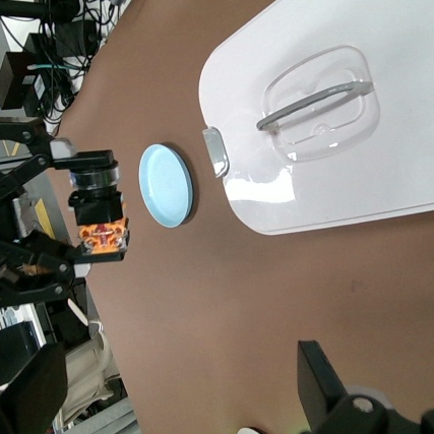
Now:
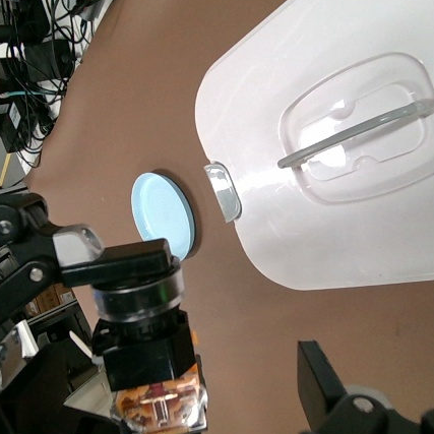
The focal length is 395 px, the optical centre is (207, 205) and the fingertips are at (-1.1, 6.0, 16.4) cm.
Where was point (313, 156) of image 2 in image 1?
[284, 120]
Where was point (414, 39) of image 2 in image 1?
[358, 35]
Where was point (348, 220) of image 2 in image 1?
[308, 174]
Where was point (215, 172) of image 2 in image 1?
[211, 135]
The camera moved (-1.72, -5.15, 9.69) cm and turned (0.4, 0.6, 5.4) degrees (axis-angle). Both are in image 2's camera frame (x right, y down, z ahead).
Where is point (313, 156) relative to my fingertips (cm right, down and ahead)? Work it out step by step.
In image 1: (284, 120)
Lens distortion: small
Corrected for the turn = (284, 120) rotated by (-0.4, -0.6, -5.4) degrees = (271, 116)
Disparity in x = 271 − 313 = -42 px
Pixels from centre = 271 − 207 = 64 px
Depth = (focal length × move right − pixels from centre × move ahead) / disparity = (395 × (-1.72) − 64 × 9.69) / (-42) = (-679.4 − 620.16) / (-42) = -1299.56 / (-42) = 30.9 cm
Right of the camera = (x − centre x) × depth / focal length = (313 − 207) × 30.9 / 395 = 8.3 cm
Down from the camera = (y − centre y) × depth / focal length = (156 − 205) × 30.9 / 395 = -3.8 cm
Offset = (right, down, depth) − fingertips = (8.3, -3.8, 30.9) − (-1.1, 6.0, 16.4) = (9.4, -9.8, 14.5) cm
Is that point where the fingertips would close? no
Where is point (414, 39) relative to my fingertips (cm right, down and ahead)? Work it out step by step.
In image 1: (358, 35)
Lens distortion: small
Corrected for the turn = (358, 35) rotated by (-0.4, -0.6, -5.4) degrees = (336, 26)
Disparity in x = 336 − 414 = -78 px
Pixels from centre = 336 − 207 = 129 px
Depth = (focal length × move right − pixels from centre × move ahead) / disparity = (395 × (-1.72) − 129 × 9.69) / (-78) = (-679.4 − 1250.01) / (-78) = -1929.41 / (-78) = 24.7 cm
Right of the camera ≈ 13.1 cm
Down from the camera ≈ -10.6 cm
Offset = (right, down, depth) − fingertips = (13.1, -10.6, 24.7) − (-1.1, 6.0, 16.4) = (14.2, -16.6, 8.3) cm
Is that point where the fingertips would close? no
